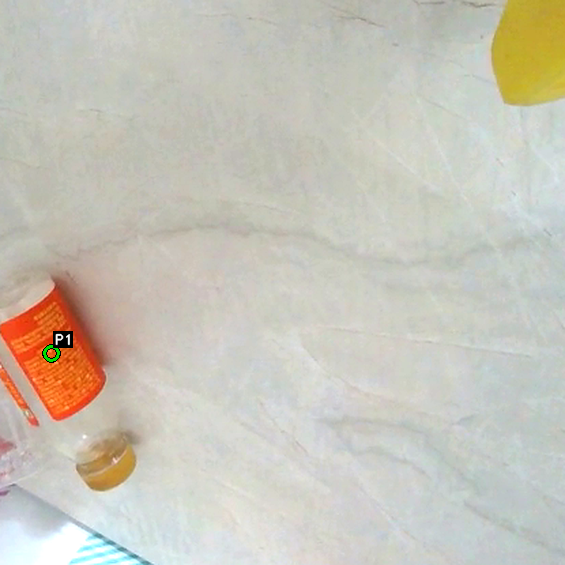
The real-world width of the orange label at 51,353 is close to 4.5 cm.
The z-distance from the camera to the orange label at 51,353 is 32.8 cm.
